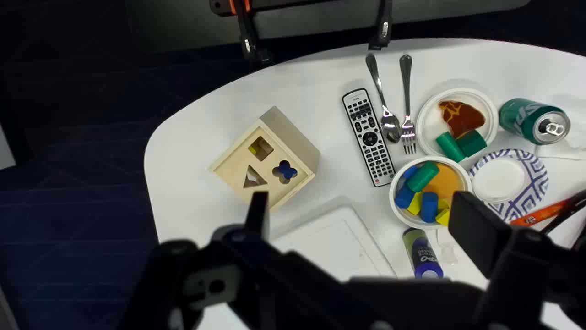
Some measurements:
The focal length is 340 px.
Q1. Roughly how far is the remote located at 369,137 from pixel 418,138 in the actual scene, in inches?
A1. 3.9 inches.

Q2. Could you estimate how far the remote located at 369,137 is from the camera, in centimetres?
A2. 67.3 centimetres.

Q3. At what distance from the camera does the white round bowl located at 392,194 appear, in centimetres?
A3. 69.4 centimetres.

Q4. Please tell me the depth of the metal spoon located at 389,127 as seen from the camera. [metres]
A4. 0.683 metres.

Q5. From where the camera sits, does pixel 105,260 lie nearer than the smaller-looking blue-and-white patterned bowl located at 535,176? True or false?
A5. False.

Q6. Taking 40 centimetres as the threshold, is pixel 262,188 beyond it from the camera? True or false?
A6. True.

